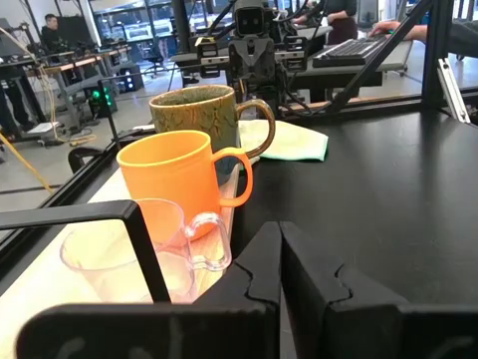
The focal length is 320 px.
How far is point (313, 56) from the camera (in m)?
1.03
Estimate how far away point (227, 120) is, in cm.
36.7
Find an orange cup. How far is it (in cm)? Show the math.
Position in the image: (184, 179)
Edge pixels: (128, 190), (247, 157)
Apparent size = √((247 - 128)² + (190 - 157)²) = 123 px
Physical size ≈ 10.8 cm
Depth = focal length · physical size / apparent size = 320 · 10.8 / 123 = 28.1 cm
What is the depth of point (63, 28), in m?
3.93
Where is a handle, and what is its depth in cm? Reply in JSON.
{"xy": [226, 202], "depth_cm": 31.5}
